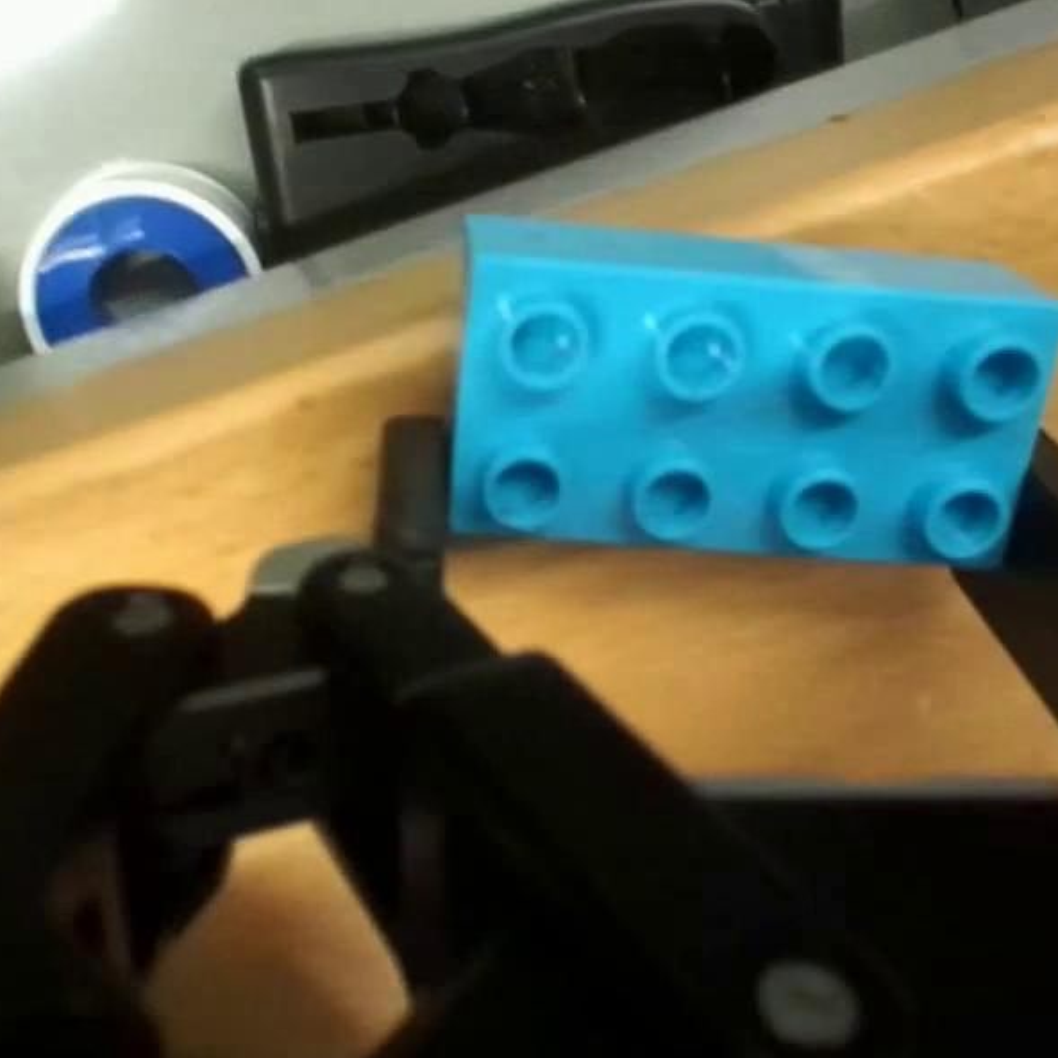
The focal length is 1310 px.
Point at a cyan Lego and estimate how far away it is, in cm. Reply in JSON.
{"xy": [760, 401], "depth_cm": 14.1}
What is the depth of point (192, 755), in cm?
11.2
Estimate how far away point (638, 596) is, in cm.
16.9
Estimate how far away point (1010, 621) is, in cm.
15.4
